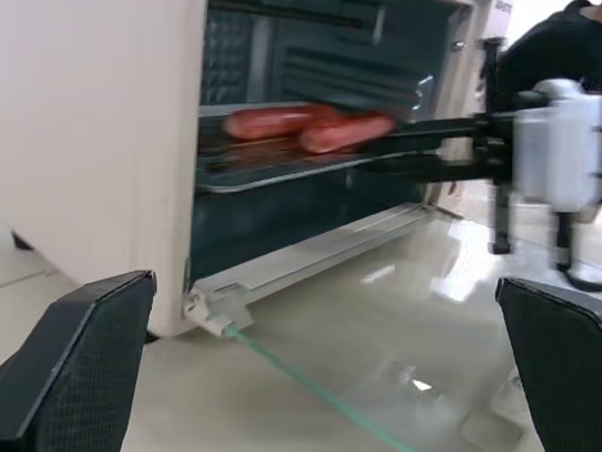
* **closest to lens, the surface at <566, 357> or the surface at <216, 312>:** the surface at <566, 357>
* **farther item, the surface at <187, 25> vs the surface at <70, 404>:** the surface at <187, 25>
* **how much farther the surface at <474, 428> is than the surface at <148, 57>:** 1.7 in
